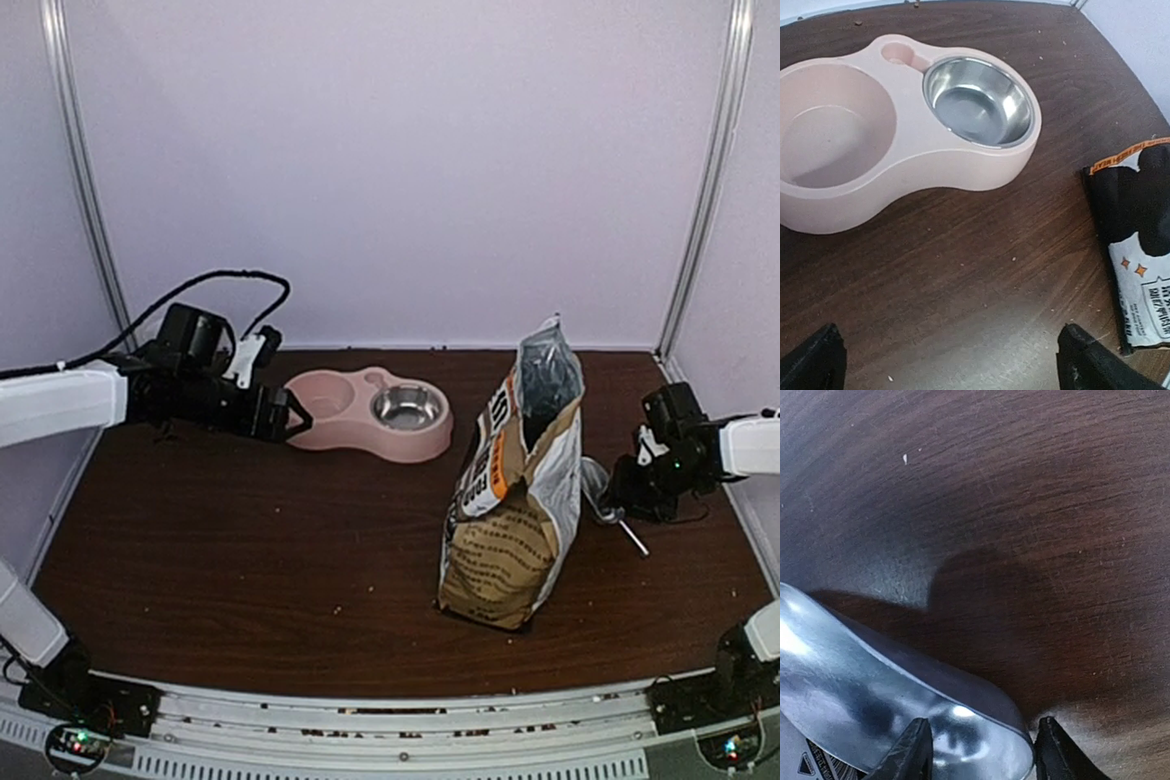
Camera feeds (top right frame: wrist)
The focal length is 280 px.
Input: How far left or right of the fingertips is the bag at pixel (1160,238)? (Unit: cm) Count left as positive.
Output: -20.5
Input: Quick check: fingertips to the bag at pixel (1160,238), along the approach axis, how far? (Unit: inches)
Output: 4.9
